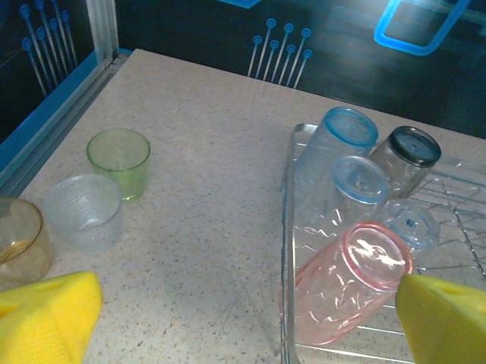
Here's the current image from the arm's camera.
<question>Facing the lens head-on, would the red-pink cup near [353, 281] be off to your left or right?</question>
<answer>Left.</answer>
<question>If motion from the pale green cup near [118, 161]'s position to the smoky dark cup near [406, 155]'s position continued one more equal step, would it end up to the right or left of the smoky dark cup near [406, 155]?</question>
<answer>Right.</answer>
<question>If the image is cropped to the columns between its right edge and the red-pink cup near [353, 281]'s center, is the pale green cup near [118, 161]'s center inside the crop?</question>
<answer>No.</answer>
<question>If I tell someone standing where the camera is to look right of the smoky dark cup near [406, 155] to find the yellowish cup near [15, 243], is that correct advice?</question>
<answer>No.</answer>
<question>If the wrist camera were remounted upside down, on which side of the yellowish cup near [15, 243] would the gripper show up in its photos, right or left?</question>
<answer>Left.</answer>
